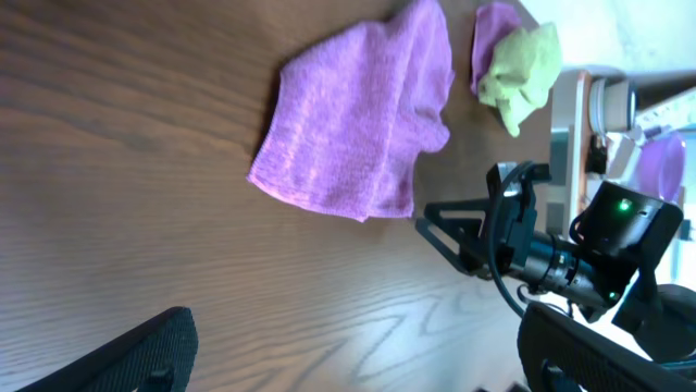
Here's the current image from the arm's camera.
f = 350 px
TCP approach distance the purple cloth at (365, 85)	28.9 cm
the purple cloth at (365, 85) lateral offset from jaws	1.4 cm to the right
